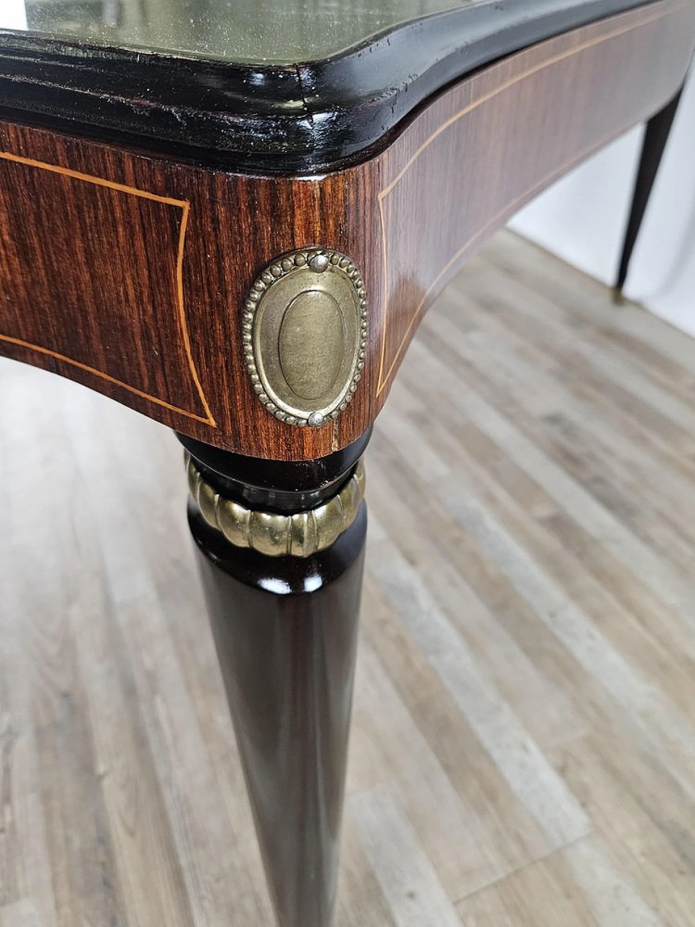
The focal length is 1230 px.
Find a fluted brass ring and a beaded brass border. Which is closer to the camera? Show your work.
Fluted brass ring: at (279, 527), depth ≈ 60.7 cm
Beaded brass border: at (249, 317), depth ≈ 52.3 cm
Compare the depths: 52.3 < 60.7
Closer to the camera: beaded brass border
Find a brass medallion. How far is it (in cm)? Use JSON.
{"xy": [306, 335], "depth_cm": 52.3}
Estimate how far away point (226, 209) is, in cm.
50.3
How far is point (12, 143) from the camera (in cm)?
55.4
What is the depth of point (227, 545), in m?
0.634
